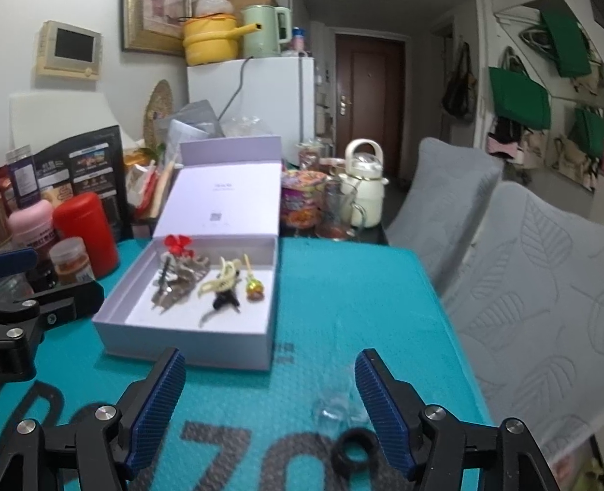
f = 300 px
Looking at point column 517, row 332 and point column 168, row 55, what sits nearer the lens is point column 517, row 332.
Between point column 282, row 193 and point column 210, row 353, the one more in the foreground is point column 210, row 353.
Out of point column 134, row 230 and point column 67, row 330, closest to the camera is point column 67, row 330.
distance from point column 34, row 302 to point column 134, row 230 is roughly 0.553 metres
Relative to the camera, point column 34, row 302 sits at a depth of 0.087 metres.
